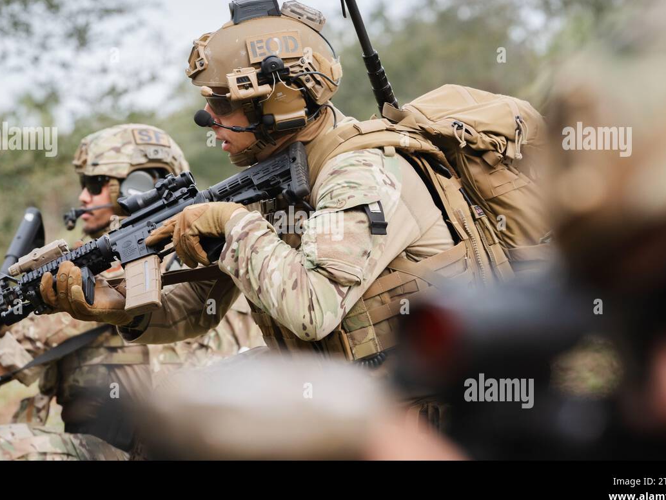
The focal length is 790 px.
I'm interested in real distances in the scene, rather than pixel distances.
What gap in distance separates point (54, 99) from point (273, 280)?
8.11 meters

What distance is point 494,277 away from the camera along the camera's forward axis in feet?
8.89

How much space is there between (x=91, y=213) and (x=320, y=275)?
7.89 ft

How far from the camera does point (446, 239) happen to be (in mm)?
2775

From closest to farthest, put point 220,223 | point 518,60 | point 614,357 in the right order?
point 614,357
point 220,223
point 518,60

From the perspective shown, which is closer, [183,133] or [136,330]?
[136,330]

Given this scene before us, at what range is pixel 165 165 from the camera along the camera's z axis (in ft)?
15.3

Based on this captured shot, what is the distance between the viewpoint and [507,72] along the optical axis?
1576 cm

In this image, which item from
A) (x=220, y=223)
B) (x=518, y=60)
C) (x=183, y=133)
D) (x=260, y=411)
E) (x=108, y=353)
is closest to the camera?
(x=260, y=411)

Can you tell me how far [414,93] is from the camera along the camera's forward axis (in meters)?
20.0

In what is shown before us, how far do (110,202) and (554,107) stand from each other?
4182 mm

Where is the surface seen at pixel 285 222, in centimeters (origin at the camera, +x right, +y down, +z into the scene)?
(-18, -10, 299)

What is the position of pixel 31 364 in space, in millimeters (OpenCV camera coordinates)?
(-1537, 583, 3991)

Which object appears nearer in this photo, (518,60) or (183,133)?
(183,133)

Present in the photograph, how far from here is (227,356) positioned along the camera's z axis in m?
4.25

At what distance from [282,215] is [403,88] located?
18311 millimetres

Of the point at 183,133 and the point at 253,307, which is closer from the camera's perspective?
the point at 253,307

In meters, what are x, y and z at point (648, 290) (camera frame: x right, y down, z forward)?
(0.22, 0.03, 0.57)

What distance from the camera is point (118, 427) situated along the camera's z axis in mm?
3964

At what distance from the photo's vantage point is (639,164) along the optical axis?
0.50 metres

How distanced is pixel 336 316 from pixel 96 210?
2.43 meters

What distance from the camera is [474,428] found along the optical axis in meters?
1.03

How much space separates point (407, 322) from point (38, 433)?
3241 millimetres
